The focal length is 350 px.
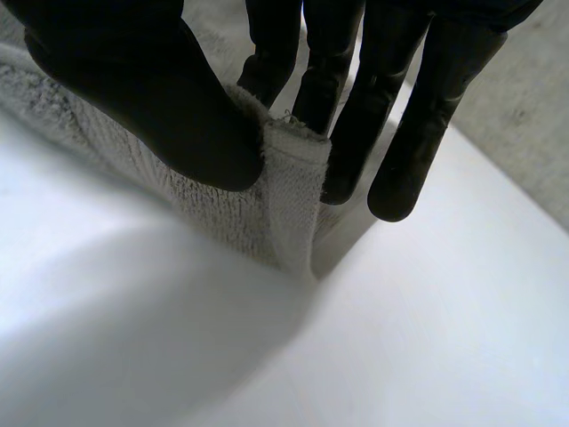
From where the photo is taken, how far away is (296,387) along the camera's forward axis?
0.160 m

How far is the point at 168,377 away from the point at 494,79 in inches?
23.75

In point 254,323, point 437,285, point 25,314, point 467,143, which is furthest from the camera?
point 467,143

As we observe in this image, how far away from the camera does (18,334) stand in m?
0.125

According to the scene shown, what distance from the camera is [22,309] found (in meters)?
0.130

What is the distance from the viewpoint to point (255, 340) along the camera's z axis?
165 millimetres

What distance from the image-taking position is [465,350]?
239mm

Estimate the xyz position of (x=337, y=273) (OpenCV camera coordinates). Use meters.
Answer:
(0.035, 0.039, 0.218)

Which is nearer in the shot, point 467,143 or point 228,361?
point 228,361

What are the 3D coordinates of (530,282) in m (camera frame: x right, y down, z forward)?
(0.259, 0.075, 0.361)

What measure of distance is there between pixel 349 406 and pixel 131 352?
105 mm

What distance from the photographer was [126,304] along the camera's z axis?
0.480 ft

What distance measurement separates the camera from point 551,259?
1.443 ft

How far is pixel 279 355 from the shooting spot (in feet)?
0.545

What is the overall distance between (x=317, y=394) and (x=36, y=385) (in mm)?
114

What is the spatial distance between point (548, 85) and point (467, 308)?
40.9 cm

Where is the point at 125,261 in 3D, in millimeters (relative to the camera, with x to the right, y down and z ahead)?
(-69, 23, 156)

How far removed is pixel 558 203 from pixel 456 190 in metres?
0.223

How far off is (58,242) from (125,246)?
27 mm

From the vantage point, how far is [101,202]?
0.165 meters

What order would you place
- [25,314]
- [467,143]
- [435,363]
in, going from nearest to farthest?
[25,314] → [435,363] → [467,143]

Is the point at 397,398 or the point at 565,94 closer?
the point at 397,398

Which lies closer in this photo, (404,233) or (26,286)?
(26,286)
